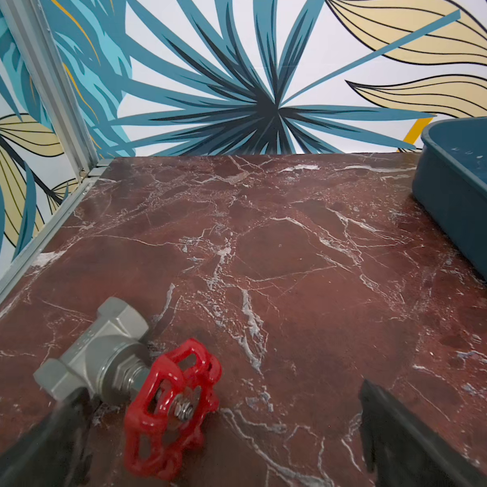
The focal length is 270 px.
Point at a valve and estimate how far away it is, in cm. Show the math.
Pixel: (106, 363)
Endpoints: (85, 331), (202, 443)
Size in the image = √((202 - 85)² + (443 - 331)²) = 162 px
Real size ≈ 9.4 cm
Distance from the camera = focal length · real size / size in the image = 270 · 9.4 / 162 = 15.7 cm
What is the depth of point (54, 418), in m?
0.076
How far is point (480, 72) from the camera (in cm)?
35.2
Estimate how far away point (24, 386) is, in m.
0.190
